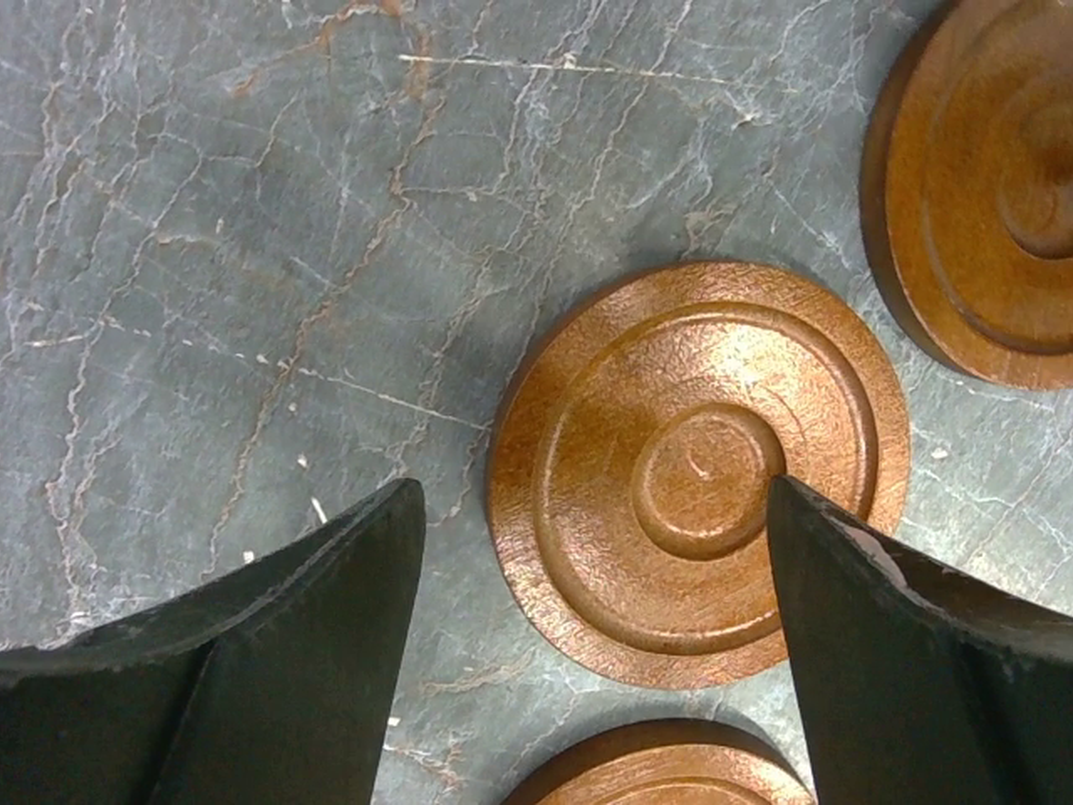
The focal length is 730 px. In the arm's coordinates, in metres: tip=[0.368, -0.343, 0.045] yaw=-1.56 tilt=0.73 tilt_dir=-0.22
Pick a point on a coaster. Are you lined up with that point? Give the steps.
Coaster: pixel (698, 473)
Spot straight below the gripper: (574, 468)
Error right in the image ≈ 0.031 m
Error up in the image ≈ -0.004 m
Image right, in the arm's axes = (cos(yaw), sin(yaw)) = (cos(-1.56), sin(-1.56)) = (0.011, -1.000)
Image up, in the arm's axes = (-sin(yaw), cos(yaw)) = (1.000, 0.011)
Move = error right * image right + error up * image up = 0.031 * (0.011, -1.000) + (-0.004) * (1.000, 0.011) = (-0.004, -0.031) m
New position = tip + move = (0.368, -0.343) + (-0.004, -0.031) = (0.364, -0.374) m
Distance to move = sqrt((-0.004)^2 + (-0.031)^2) = 0.031 m
Lined up (within 0.02 m)? 0.031 >= 0.02, so no
